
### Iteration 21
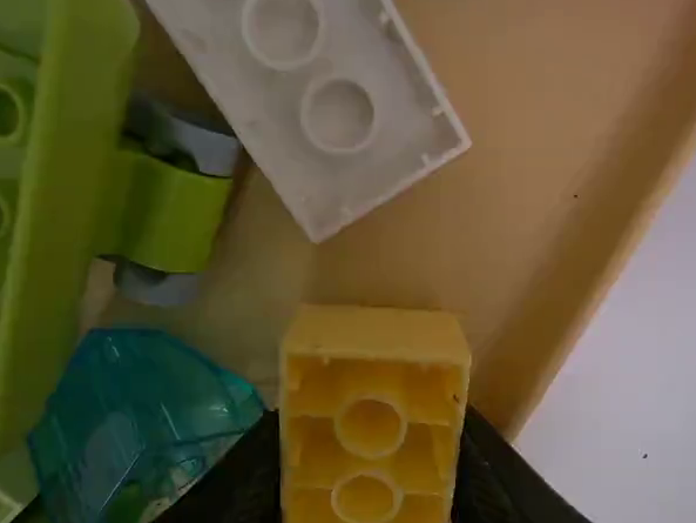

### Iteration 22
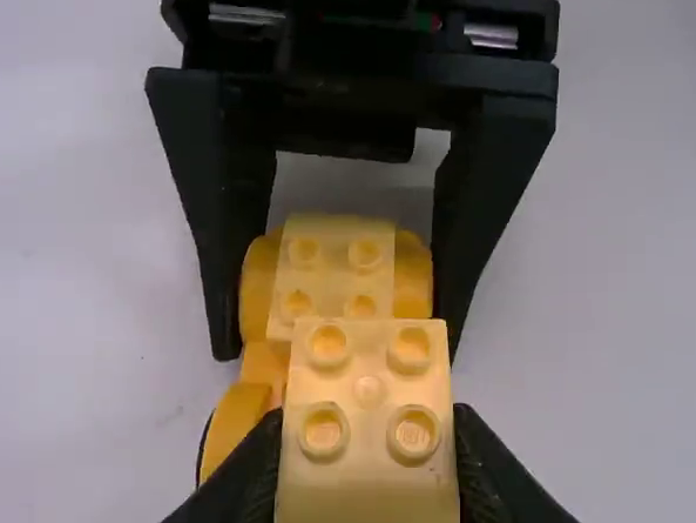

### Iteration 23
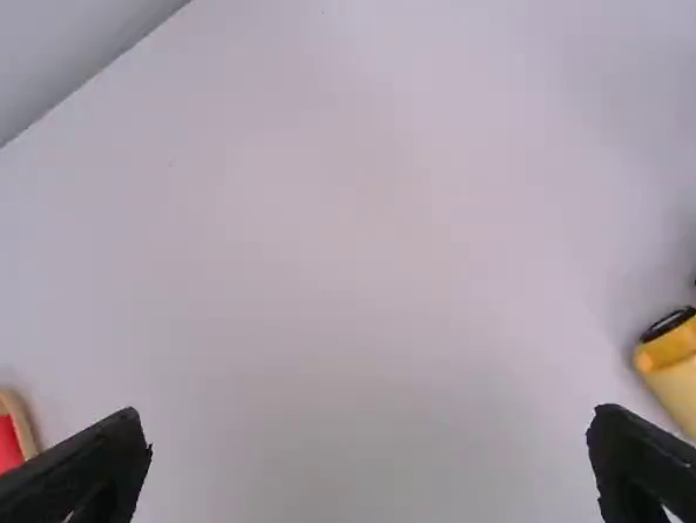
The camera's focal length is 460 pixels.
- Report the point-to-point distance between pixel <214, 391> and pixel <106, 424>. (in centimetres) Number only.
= 20.0
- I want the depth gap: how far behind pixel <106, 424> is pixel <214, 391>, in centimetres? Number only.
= 19.1
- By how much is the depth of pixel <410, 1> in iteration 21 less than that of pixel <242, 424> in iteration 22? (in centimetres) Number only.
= 3.0
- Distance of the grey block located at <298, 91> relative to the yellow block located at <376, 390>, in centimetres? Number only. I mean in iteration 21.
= 5.1
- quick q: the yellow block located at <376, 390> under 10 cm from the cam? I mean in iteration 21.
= yes
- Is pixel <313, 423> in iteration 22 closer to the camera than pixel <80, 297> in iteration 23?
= yes
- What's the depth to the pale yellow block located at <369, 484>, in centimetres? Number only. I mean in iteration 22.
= 7.9
